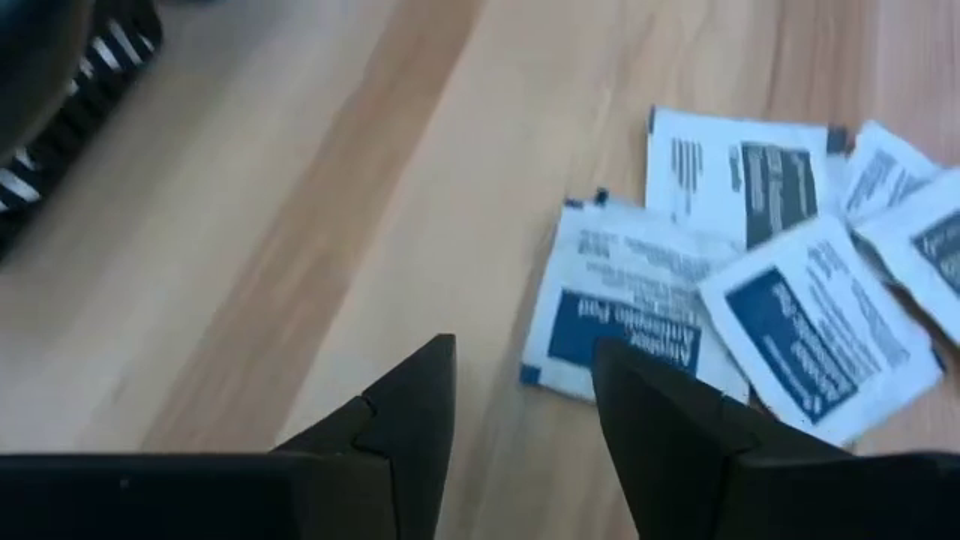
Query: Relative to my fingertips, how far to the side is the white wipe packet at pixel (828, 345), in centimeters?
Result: right: 8
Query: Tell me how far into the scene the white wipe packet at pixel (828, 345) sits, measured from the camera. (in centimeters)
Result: 12
